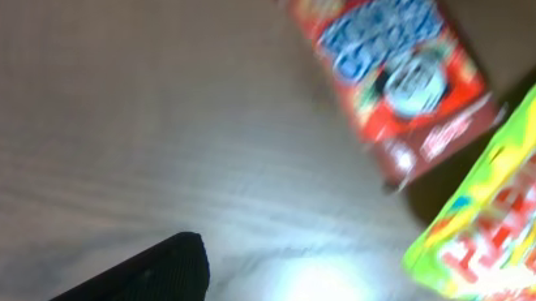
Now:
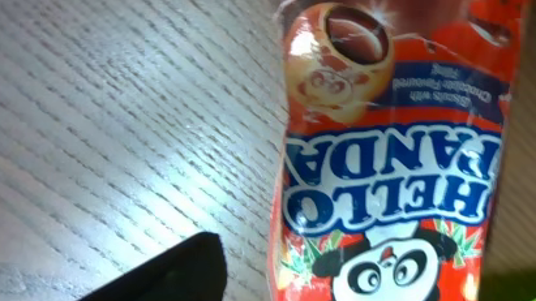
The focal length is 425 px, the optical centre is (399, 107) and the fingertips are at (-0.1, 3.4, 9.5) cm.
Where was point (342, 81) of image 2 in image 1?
out of view
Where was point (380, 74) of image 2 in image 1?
out of view
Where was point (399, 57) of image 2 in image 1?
out of view
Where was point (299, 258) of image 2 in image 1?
[362, 96]
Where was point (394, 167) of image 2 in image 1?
[375, 27]
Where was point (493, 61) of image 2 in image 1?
out of view
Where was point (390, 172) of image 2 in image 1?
[375, 30]
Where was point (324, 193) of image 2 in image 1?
[349, 55]
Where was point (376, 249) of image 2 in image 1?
[395, 72]
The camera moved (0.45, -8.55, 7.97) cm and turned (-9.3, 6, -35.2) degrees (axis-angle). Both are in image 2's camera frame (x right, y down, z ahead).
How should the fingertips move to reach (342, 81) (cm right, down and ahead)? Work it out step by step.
In image 1: out of view, so can't triangulate
Estimated depth ≈ 9.3 cm
Right of the camera = (x − centre x) × depth ÷ focal length = (342 − 399) × 9.3 ÷ 425 = -1.2 cm
Down from the camera = (y − centre y) × depth ÷ focal length = (81 − 107) × 9.3 ÷ 425 = -0.6 cm
Offset = (right, down, depth) − fingertips = (-1.2, -0.6, 9.3) − (-0.1, 3.4, 9.5) = (-1.1, -4.0, -0.2) cm
Is that point where the fingertips would close? no
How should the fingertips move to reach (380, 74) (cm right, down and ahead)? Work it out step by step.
In image 1: out of view, so can't triangulate
Estimated depth ≈ 9.5 cm
Right of the camera = (x − centre x) × depth ÷ focal length = (380 − 399) × 9.5 ÷ 425 = -0.4 cm
Down from the camera = (y − centre y) × depth ÷ focal length = (74 − 107) × 9.5 ÷ 425 = -0.7 cm
Offset = (right, down, depth) − fingertips = (-0.4, -0.7, 9.5) − (-0.1, 3.4, 9.5) = (-0.3, -4.1, 0.0) cm
Is that point where the fingertips would close? no
